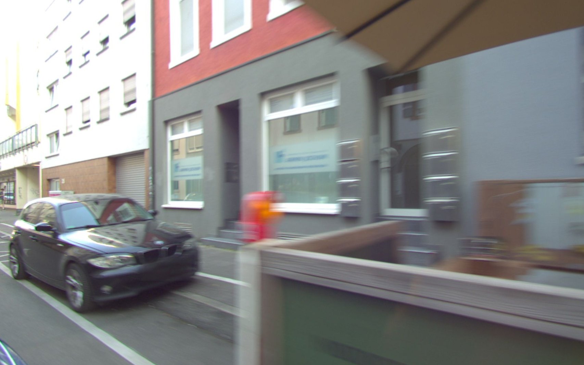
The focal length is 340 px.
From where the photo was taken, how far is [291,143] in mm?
7513

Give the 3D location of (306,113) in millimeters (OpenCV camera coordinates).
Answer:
(285, -1329, 6812)

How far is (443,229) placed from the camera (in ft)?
16.3

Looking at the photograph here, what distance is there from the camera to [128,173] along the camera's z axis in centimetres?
1232

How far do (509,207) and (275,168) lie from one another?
4.44 metres

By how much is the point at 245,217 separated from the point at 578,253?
5599 mm

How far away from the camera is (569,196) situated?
12.7 ft

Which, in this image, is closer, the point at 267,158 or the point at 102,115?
the point at 267,158

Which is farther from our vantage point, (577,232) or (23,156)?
(23,156)

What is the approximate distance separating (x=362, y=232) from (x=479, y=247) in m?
1.75

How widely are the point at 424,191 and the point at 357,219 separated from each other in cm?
121

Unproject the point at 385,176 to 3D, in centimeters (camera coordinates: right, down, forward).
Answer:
(169, -12, 629)

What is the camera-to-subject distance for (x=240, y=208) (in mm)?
8896

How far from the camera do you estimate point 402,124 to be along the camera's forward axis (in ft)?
20.0

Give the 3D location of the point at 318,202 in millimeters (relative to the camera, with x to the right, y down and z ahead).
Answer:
(534, 402, 7034)

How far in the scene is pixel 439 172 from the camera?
16.2ft

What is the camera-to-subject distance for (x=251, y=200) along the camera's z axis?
7.51m

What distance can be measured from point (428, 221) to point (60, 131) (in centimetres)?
1753

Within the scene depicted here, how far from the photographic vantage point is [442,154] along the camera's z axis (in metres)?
4.97

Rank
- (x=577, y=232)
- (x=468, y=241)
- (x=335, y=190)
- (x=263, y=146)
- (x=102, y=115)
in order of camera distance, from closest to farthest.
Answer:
(x=577, y=232) → (x=468, y=241) → (x=335, y=190) → (x=263, y=146) → (x=102, y=115)

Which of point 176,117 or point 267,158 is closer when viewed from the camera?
point 267,158

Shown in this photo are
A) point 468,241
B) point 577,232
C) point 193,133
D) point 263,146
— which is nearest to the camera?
point 577,232

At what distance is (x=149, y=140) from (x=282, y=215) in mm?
5840
